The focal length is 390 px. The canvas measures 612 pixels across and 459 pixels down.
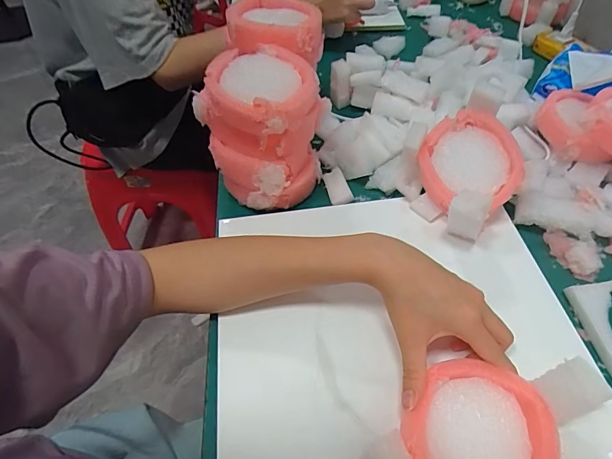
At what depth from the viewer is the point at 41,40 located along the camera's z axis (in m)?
0.715

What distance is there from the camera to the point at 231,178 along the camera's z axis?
1.345ft

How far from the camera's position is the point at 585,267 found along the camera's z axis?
13.75 inches

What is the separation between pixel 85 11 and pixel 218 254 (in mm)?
458

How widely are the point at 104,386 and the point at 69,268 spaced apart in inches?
37.07

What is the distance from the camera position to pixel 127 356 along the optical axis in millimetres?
1105

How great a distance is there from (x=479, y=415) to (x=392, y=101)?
35.4 centimetres

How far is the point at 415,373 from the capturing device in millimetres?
268

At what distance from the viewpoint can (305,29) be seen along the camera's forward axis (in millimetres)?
396

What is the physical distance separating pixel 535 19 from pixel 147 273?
0.731 meters

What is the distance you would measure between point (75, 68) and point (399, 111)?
561mm

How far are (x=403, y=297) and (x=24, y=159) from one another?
5.920ft

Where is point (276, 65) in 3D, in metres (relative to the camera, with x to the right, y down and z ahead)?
(-0.027, -0.158, 0.383)

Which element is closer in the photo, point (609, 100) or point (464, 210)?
point (464, 210)

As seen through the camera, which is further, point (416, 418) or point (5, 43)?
point (5, 43)

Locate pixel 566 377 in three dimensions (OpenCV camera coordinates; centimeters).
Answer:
(17.8, 10.1, 25.3)

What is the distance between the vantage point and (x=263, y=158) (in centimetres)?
38.3

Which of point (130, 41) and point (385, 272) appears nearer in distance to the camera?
point (385, 272)

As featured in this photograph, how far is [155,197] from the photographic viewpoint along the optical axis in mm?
952

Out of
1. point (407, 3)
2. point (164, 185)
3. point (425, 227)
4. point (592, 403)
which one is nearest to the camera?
point (592, 403)

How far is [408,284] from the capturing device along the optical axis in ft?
0.885

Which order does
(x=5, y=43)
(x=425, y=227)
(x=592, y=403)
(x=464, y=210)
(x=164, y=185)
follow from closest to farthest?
(x=592, y=403) < (x=464, y=210) < (x=425, y=227) < (x=164, y=185) < (x=5, y=43)

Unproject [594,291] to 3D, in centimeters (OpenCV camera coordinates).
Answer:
(25.3, 5.4, 32.4)
